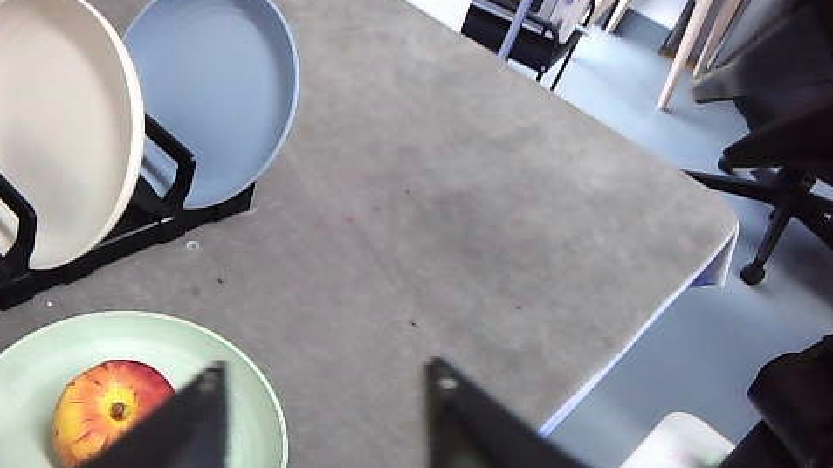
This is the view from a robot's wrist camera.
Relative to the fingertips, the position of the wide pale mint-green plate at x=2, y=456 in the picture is lower.
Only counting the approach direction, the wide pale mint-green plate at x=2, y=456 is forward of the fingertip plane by 291 mm.
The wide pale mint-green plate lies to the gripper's left.
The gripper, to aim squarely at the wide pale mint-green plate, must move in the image down.
